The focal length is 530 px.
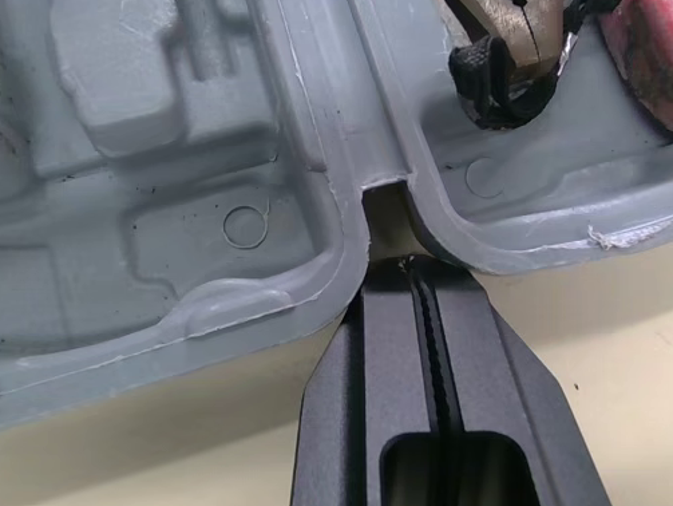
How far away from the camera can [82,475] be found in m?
0.090

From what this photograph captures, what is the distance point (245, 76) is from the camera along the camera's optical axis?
3.58 inches

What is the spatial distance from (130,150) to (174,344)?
0.114ft

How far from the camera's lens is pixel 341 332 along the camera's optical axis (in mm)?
77

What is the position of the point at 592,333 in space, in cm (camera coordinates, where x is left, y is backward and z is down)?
(-4.9, -9.8, 1.5)

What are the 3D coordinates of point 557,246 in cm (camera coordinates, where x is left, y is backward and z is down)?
(-3.6, -8.4, -0.1)

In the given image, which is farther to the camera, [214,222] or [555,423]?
[214,222]

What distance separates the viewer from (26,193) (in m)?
0.090

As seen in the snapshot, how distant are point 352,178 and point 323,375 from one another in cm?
3.1

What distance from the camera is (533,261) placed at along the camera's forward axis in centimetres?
8.1

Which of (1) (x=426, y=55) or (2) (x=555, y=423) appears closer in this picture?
(2) (x=555, y=423)

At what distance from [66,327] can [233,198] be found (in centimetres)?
3.6

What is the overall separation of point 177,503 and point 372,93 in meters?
0.076

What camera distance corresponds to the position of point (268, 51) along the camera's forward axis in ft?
0.289

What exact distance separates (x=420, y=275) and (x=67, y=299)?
0.202 feet

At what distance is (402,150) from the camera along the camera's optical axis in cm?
8.5

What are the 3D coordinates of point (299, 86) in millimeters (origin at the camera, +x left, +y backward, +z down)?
(6, -86, -28)

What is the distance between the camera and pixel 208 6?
0.093 m

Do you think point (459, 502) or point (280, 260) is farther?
point (280, 260)

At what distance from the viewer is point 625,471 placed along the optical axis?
9.4cm
